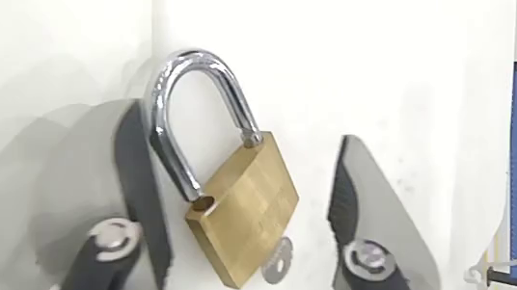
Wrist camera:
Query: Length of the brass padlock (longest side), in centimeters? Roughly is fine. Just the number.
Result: 8
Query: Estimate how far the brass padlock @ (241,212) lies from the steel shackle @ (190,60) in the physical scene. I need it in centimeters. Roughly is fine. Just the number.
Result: 5
